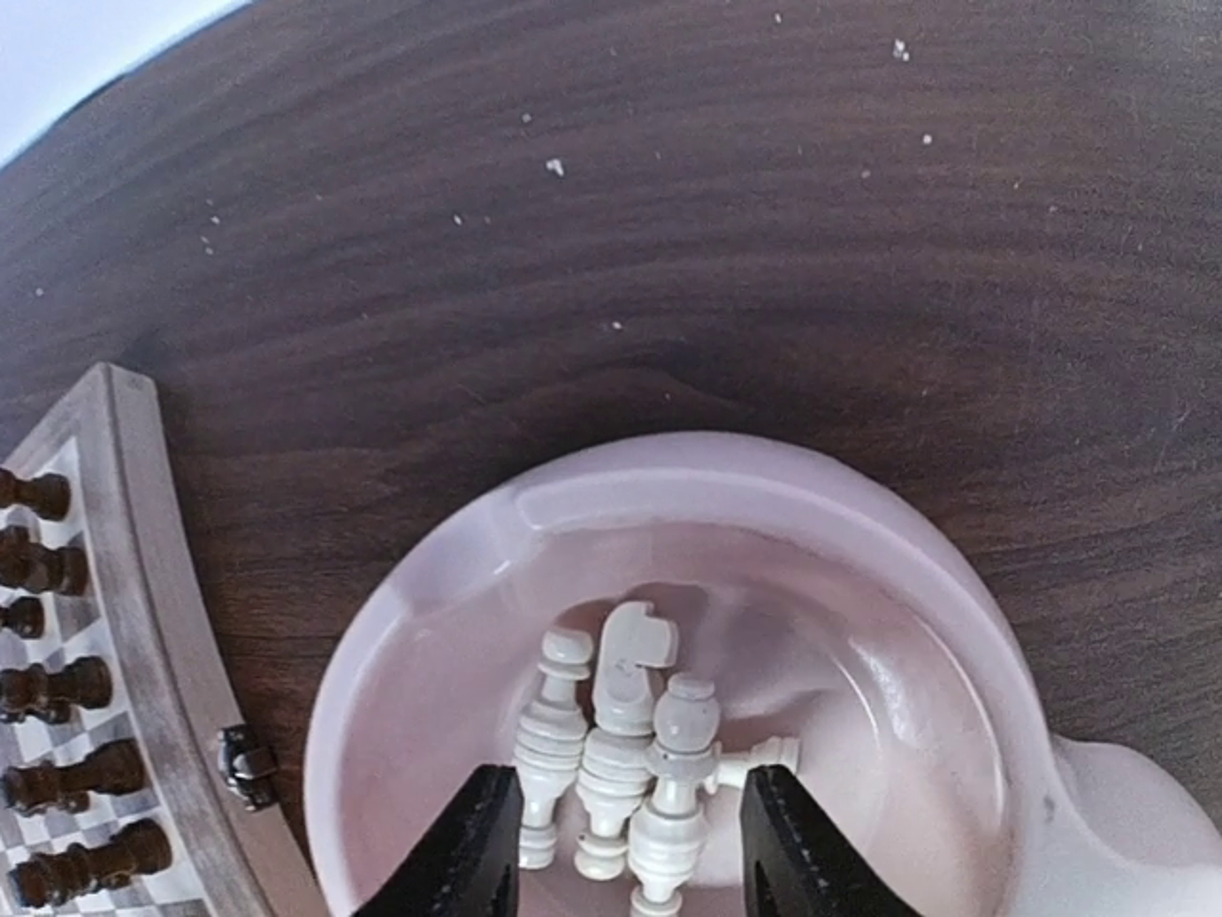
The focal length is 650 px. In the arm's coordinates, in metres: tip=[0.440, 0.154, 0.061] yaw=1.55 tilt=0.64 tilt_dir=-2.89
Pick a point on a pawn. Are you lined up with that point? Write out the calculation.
Pawn: at (554, 725)
Spot straight below the gripper: (666, 744)
Error right in the image ≈ -0.026 m
Error up in the image ≈ 0.002 m
Image right, in the arm's axes = (cos(yaw), sin(yaw)) = (cos(1.55), sin(1.55)) = (0.021, 1.000)
Image up, in the arm's axes = (-sin(yaw), cos(yaw)) = (-1.000, 0.021)
Move = error right * image right + error up * image up = -0.026 * (0.021, 1.000) + 0.002 * (-1.000, 0.021) = (-0.003, -0.026) m
Target = tip + move = (0.440, 0.154) + (-0.003, -0.026) = (0.437, 0.128) m
Distance to move = sqrt((-0.003)^2 + (-0.026)^2) = 0.026 m
Lined up (within 0.02 m)? 0.026 >= 0.02, so no
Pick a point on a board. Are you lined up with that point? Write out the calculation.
Board: at (138, 619)
Spot straight below the gripper: (666, 744)
Error right in the image ≈ -0.152 m
Error up in the image ≈ 0.020 m
Image right, in the arm's axes = (cos(yaw), sin(yaw)) = (cos(1.55), sin(1.55)) = (0.021, 1.000)
Image up, in the arm's axes = (-sin(yaw), cos(yaw)) = (-1.000, 0.021)
Move = error right * image right + error up * image up = -0.152 * (0.021, 1.000) + 0.020 * (-1.000, 0.021) = (-0.023, -0.152) m
Target = tip + move = (0.440, 0.154) + (-0.023, -0.152) = (0.417, 0.002) m
Distance to move = sqrt((-0.023)^2 + (-0.152)^2) = 0.154 m
Lined up (within 0.02 m)? 0.154 >= 0.02, so no
